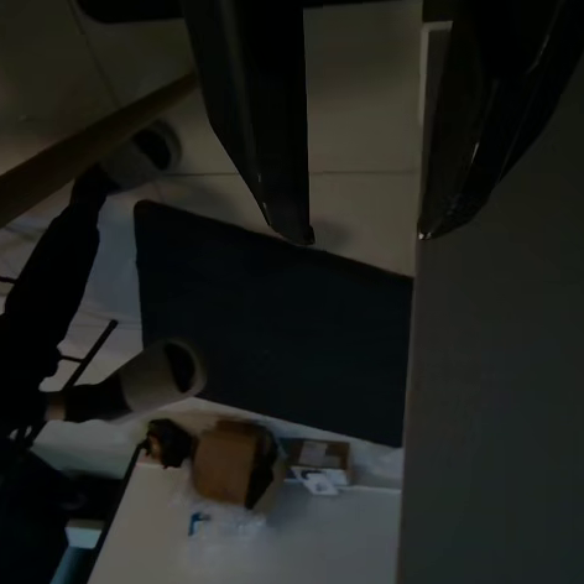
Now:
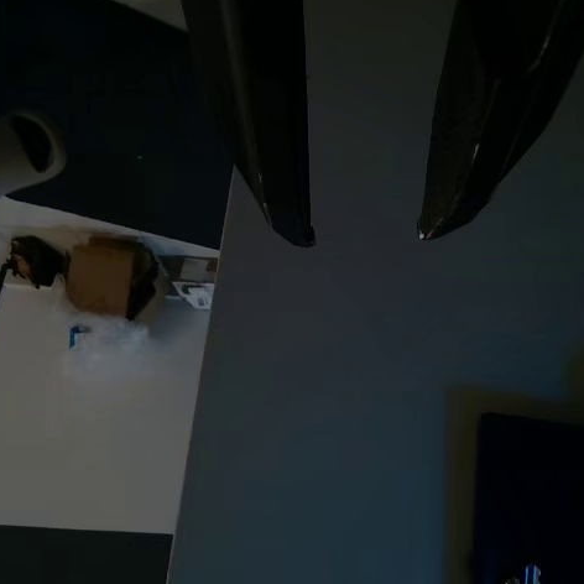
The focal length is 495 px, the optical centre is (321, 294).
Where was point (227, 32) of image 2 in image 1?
on the gripper
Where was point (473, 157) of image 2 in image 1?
on the gripper
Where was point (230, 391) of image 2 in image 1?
out of view
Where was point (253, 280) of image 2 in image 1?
out of view
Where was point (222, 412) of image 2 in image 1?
out of view
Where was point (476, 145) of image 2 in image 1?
on the gripper
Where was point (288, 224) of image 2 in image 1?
on the gripper
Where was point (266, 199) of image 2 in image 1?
on the gripper
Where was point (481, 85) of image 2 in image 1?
on the gripper
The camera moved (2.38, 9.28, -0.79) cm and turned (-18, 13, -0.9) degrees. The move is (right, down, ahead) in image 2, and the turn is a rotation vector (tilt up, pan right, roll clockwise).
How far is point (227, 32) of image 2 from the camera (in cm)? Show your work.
Match in image 1: it moves with the camera, so can't triangulate
Depth ≈ 6.5 cm
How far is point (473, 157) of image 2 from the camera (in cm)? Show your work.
Match in image 1: it moves with the camera, so can't triangulate
Depth ≈ 8.1 cm
